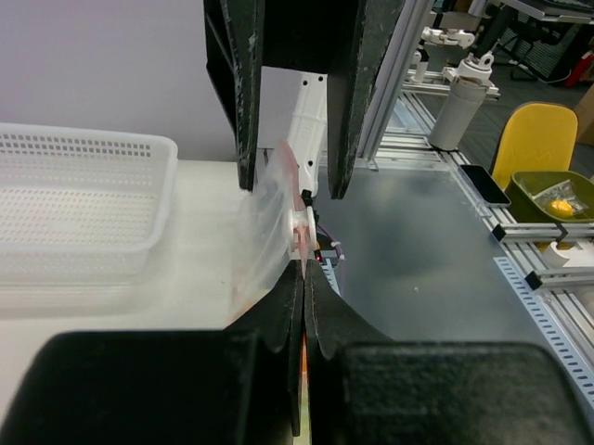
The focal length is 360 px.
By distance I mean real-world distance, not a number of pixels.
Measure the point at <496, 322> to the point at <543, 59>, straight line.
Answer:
5009 mm.
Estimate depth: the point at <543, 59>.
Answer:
4326 mm.
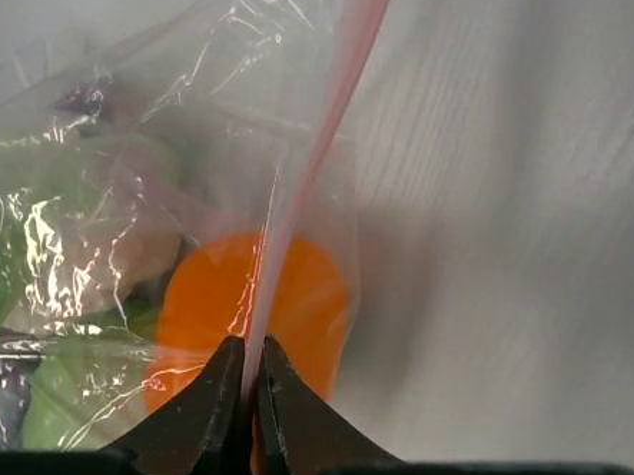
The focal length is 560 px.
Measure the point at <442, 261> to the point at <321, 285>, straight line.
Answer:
41 mm.
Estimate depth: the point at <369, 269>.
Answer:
201 mm.
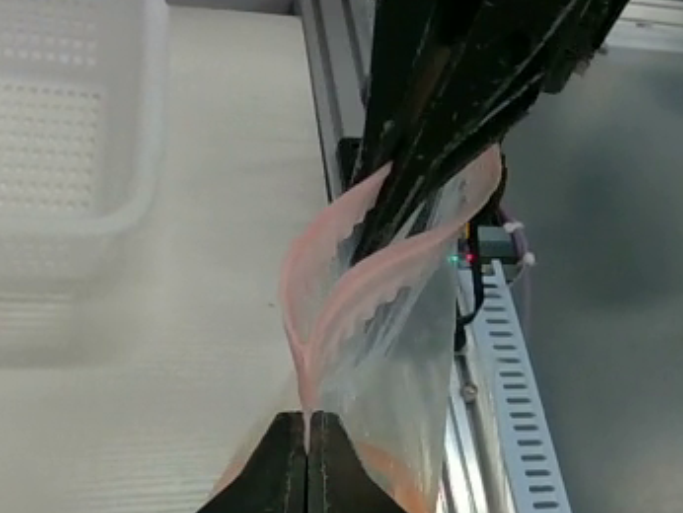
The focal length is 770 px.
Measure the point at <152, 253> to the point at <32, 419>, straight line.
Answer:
148 mm.
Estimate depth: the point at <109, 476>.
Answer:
446 mm.
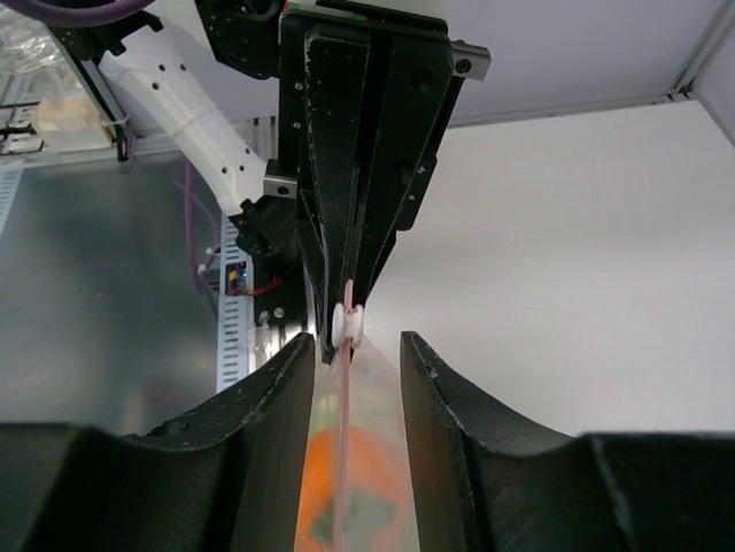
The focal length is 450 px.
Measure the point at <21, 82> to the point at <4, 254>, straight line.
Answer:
414 mm.
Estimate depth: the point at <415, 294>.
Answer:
613 mm.
